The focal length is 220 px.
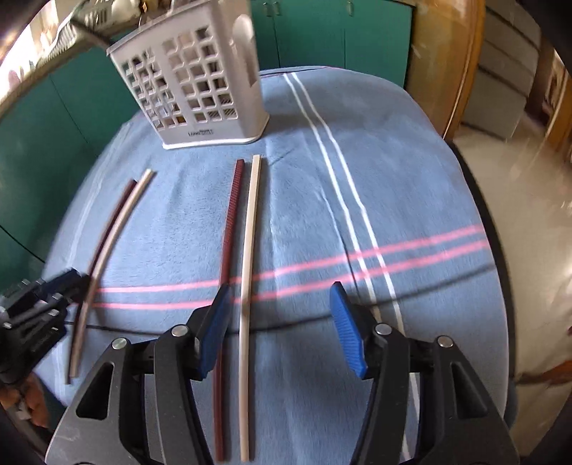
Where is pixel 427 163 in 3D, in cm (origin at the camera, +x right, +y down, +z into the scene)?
(14.1, -6.7, 17.5)

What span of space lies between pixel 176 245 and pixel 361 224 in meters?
0.14

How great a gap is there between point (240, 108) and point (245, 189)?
0.262ft

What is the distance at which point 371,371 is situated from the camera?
0.06 metres

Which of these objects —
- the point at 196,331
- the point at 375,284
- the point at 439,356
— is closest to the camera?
the point at 439,356

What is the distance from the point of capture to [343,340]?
0.09m

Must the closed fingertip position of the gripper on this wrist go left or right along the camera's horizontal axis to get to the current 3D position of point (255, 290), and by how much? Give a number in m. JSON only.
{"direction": "left", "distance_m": 0.019}

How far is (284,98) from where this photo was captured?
0.25 meters

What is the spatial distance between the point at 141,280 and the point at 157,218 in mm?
60

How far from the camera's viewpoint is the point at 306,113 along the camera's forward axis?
0.23 meters

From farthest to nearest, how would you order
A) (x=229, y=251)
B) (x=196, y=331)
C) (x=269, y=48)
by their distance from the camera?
(x=269, y=48) → (x=229, y=251) → (x=196, y=331)

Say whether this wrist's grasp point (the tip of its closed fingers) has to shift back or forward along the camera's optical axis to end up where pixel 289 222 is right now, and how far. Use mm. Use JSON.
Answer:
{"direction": "forward", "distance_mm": 31}

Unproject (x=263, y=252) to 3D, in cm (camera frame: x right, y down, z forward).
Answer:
(-1.4, 1.4, 15.0)

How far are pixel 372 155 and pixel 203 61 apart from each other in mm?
174

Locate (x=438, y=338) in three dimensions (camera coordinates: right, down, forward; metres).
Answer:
(0.061, 0.042, 0.063)

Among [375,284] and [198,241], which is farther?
[198,241]

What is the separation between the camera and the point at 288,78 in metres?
0.28

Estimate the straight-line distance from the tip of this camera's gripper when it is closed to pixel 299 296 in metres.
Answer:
0.009

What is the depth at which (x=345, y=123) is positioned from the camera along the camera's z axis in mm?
213

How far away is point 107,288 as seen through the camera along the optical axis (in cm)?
14.6

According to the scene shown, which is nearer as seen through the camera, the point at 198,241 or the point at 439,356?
the point at 439,356

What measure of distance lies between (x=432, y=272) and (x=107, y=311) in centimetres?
25.5

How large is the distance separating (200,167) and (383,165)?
0.583 feet

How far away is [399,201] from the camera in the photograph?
0.517 ft

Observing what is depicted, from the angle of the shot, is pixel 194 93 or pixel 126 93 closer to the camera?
pixel 194 93

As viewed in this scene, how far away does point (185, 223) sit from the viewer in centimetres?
17.2

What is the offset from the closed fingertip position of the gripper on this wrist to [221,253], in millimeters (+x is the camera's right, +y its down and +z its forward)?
(-45, -22, 24)
